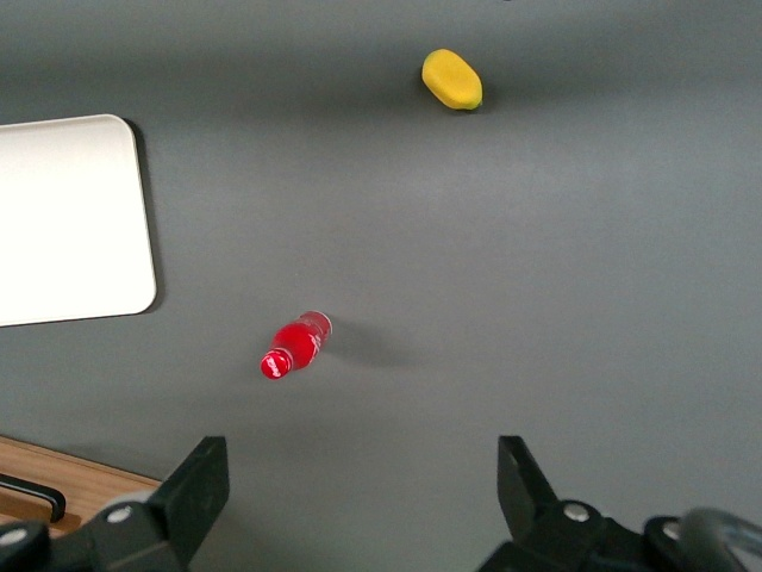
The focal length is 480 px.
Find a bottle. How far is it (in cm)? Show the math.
Pixel: (297, 346)
Endpoints: (276, 333), (313, 358)
Apparent size = √((313 - 276)² + (358 - 333)²) = 45 px
Physical size ≈ 4.8 cm
Depth = focal length · physical size / apparent size = 480 · 4.8 / 45 = 51.2 cm
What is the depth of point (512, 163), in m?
0.59
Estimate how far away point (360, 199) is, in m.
0.61
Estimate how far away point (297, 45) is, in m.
0.59
